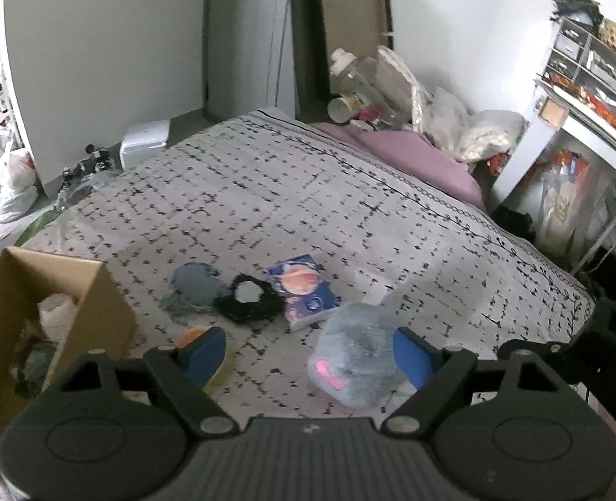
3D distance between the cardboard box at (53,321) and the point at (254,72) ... 126.6 cm
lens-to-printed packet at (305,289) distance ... 30.9 cm
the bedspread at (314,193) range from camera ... 43.3 cm
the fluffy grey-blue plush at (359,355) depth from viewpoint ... 19.9 cm
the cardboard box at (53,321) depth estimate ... 22.6 cm
